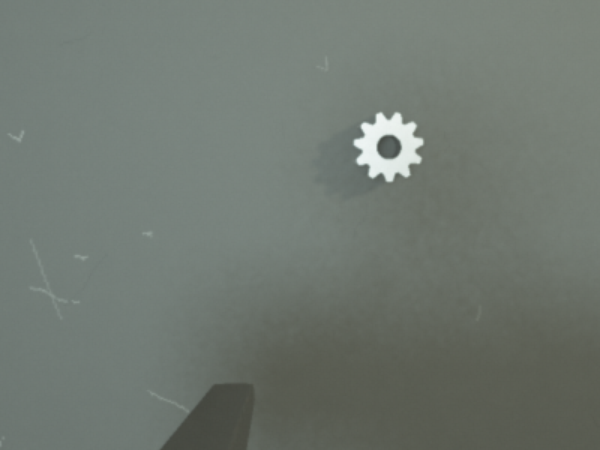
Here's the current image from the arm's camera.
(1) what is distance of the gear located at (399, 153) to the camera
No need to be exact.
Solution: 256 mm
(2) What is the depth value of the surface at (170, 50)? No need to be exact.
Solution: 266 mm
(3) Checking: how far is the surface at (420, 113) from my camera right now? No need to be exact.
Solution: 269 mm
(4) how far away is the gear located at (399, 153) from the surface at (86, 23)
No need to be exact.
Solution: 110 mm
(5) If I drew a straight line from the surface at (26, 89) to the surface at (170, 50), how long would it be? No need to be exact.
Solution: 48 mm
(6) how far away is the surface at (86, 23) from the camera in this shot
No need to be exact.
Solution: 264 mm
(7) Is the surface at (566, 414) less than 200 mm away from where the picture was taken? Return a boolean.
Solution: False
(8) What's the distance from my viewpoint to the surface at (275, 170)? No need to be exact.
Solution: 270 mm
